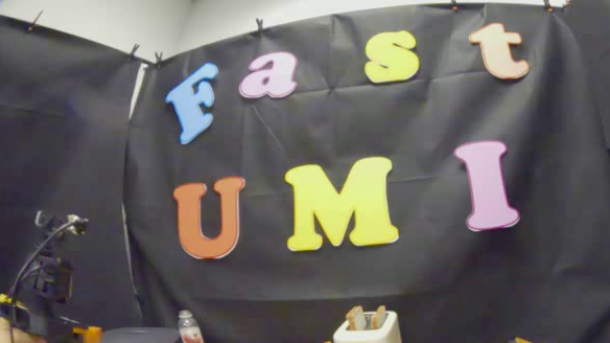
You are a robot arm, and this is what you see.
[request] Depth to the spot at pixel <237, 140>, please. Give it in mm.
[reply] Looks like 1243 millimetres.
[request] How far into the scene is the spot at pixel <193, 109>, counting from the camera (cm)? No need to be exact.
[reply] It's about 136 centimetres away.
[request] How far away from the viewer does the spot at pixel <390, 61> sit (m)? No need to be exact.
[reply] About 1.15 metres.
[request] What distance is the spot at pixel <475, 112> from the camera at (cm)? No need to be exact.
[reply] Roughly 98 centimetres from the viewpoint.
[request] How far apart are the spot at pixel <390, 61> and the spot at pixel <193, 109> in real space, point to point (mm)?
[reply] ~814 millimetres
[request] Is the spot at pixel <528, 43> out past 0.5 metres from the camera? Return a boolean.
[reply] True
